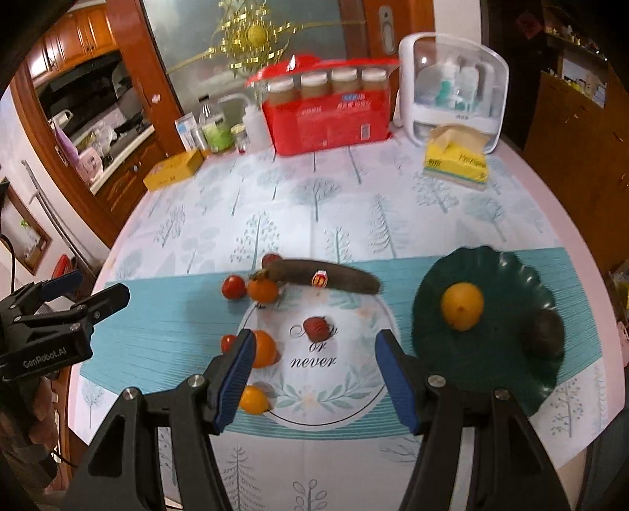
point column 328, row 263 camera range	12 inches
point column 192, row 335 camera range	12 inches
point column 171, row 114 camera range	22 inches
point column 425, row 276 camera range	11 inches
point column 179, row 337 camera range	12 inches
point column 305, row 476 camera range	7 inches
